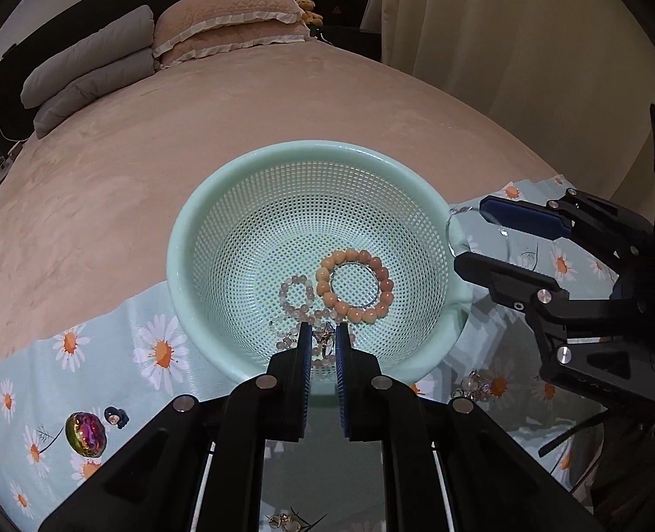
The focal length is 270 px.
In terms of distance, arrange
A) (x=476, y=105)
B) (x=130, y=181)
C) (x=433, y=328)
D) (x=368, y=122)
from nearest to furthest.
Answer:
1. (x=433, y=328)
2. (x=130, y=181)
3. (x=368, y=122)
4. (x=476, y=105)

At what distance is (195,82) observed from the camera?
534 millimetres

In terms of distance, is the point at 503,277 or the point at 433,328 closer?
the point at 503,277

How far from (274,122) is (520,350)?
45.7 cm

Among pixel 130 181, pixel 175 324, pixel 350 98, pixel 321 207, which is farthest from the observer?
pixel 350 98

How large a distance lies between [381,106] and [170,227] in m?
0.433

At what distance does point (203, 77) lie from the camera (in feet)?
1.812

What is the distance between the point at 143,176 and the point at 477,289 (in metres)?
0.439

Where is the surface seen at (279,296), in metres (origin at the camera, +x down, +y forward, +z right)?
(0.026, 0.218, -0.040)

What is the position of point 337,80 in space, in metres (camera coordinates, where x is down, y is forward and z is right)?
(-0.440, 0.523, 0.026)

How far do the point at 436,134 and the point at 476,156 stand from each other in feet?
0.266

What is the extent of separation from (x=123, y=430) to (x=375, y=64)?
3.396 feet

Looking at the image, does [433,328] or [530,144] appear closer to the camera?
[433,328]

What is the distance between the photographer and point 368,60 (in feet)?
2.412

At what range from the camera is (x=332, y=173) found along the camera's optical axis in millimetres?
235

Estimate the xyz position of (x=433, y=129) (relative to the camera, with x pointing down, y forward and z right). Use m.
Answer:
(-0.251, 0.418, 0.198)

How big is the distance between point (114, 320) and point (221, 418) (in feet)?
0.657

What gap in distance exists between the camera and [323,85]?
0.495 metres

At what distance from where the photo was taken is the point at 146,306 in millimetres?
181

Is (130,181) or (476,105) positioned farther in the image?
(476,105)

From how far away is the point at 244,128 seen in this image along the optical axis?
0.367 meters

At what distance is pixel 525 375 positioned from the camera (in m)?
0.195

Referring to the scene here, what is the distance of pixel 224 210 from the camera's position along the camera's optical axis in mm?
199
